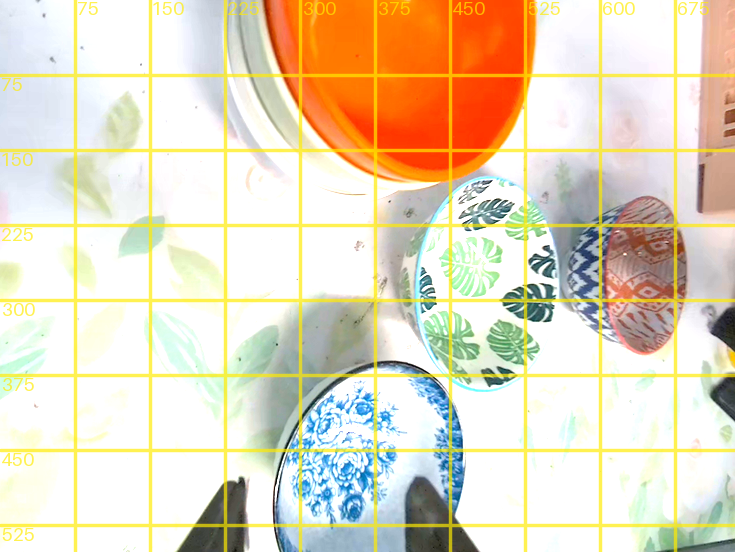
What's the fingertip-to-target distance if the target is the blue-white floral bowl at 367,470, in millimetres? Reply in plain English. Measured from the fingertips, the blue-white floral bowl at 367,470 is 170 millimetres away.
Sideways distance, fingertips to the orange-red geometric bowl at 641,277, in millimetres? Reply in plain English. For the fingers to line up with the orange-red geometric bowl at 641,277, the hand should shift 287 millimetres right.
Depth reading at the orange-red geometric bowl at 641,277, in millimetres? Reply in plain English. From the viewpoint of this photo, the orange-red geometric bowl at 641,277 is 349 millimetres away.
